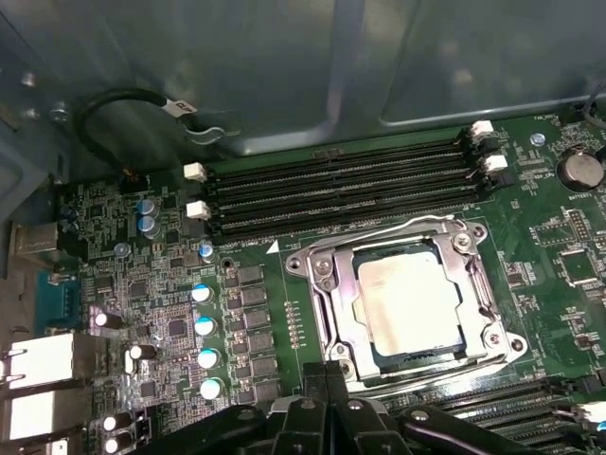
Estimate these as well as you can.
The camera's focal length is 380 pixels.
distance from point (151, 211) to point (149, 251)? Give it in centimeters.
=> 2.0 cm.
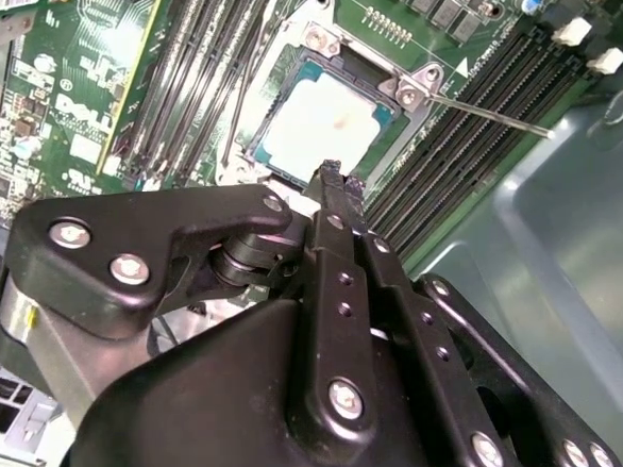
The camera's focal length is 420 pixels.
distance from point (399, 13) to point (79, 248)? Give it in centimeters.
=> 15.4 cm.
